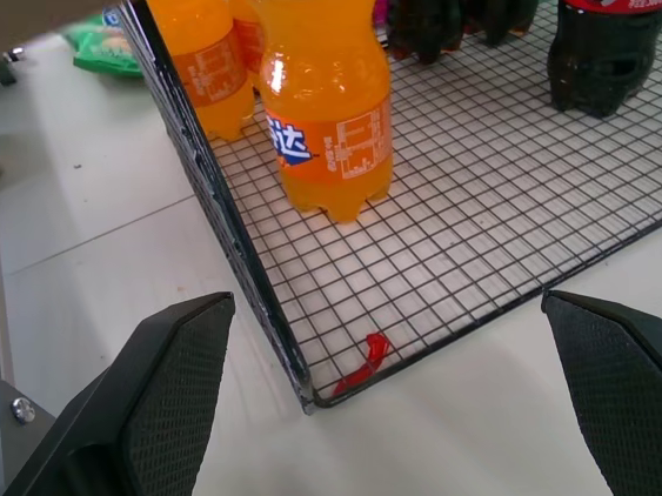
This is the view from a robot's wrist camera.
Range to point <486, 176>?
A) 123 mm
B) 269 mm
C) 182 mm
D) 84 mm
B)
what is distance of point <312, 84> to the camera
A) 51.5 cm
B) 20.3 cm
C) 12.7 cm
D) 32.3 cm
B)
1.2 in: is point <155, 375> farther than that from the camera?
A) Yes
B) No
A)
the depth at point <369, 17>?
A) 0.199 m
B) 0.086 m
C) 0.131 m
A)
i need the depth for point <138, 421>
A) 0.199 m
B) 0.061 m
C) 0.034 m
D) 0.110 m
B)
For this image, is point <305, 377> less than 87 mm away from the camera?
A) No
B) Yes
A)
